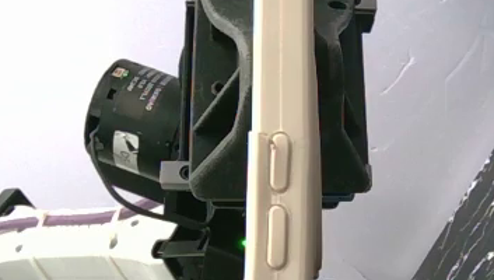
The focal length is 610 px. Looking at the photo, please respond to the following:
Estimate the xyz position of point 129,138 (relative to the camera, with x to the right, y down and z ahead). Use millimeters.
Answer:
(-58, 0, 318)

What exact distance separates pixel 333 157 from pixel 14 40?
676mm

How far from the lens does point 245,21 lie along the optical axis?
0.201 m

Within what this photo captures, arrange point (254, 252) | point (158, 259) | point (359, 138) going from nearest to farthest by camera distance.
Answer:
1. point (254, 252)
2. point (359, 138)
3. point (158, 259)

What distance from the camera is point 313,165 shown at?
0.114 metres

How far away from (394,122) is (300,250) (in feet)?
2.220

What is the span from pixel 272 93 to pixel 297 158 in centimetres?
1.4

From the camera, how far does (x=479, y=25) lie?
73.4 centimetres

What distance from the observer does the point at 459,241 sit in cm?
67.4

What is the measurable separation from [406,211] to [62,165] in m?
0.441

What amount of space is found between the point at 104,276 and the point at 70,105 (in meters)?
0.410

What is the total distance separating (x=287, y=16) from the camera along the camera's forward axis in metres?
0.125

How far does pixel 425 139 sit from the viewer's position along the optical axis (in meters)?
0.755

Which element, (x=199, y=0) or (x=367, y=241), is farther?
(x=367, y=241)

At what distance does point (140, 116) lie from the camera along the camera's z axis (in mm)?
315

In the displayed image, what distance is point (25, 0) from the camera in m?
0.775

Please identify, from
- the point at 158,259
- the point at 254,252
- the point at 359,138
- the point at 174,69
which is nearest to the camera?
the point at 254,252

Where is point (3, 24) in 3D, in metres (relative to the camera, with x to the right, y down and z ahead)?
(-0.284, -0.132, 0.780)

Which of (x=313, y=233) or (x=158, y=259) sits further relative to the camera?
(x=158, y=259)

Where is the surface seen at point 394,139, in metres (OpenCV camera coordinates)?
(0.187, -0.001, 0.759)

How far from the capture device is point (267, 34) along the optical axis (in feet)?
0.405

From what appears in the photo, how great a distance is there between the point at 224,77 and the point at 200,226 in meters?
0.136

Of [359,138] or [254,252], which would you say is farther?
[359,138]
